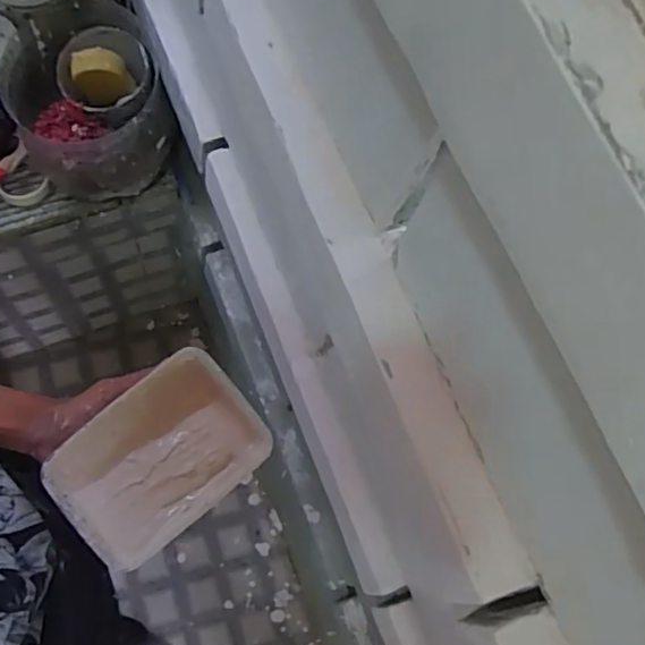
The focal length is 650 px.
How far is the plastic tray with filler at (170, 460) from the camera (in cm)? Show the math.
Endpoints: (74, 527), (242, 392)
Physical span ≈ 17.8 cm
Apparent span = √((242 - 74)² + (527 - 392)²) = 216 px
Depth = focal length × physical span / apparent span = 650 × 17.8 / 216 = 53.6 cm
